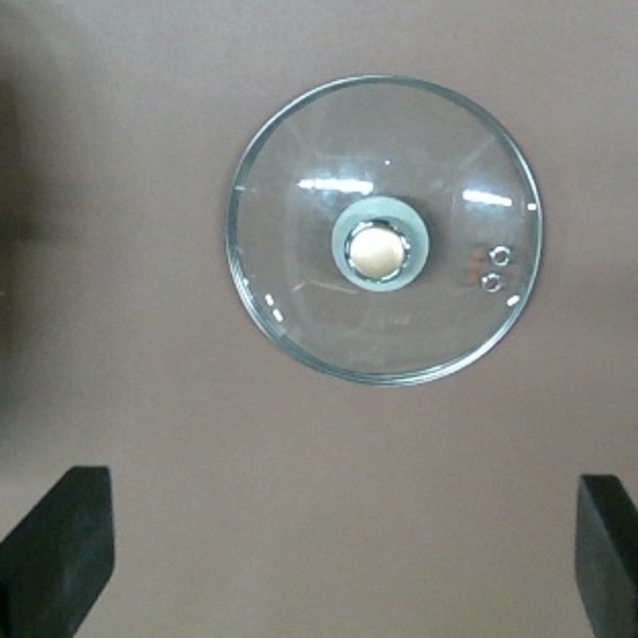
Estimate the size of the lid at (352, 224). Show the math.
True size ≈ 24.1 cm
Edge pixels: (229, 207), (539, 252)
Apparent size = √((539 - 229)² + (252 - 207)²) = 313 px
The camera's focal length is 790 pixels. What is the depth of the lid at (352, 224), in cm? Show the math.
Distance from the camera = focal length · true size / apparent size = 790 · 24.1 / 313 = 60.8 cm
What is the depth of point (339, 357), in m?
0.629
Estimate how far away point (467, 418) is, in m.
0.632
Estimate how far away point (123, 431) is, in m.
0.654
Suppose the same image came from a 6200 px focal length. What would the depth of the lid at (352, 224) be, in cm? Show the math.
Distance from the camera = focal length · true size / apparent size = 6200 · 24.1 / 313 = 477.4 cm
